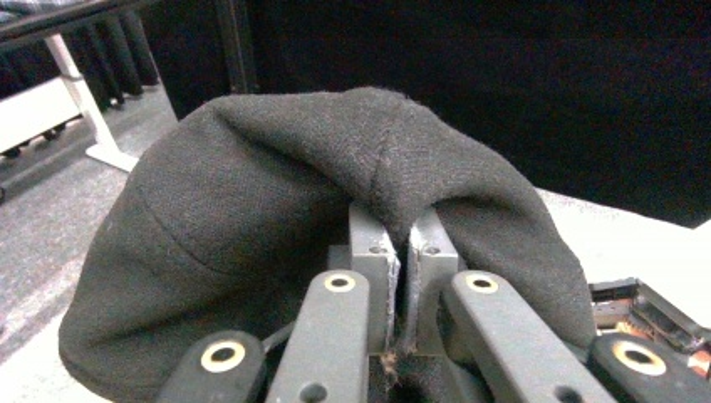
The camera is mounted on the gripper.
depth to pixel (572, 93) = 1.11 meters
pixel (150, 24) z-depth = 1.24 meters
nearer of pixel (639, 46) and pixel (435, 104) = pixel (639, 46)
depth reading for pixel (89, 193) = 1.48 meters
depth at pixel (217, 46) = 1.32 meters
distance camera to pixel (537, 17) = 1.02 meters
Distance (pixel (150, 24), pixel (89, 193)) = 0.73 meters
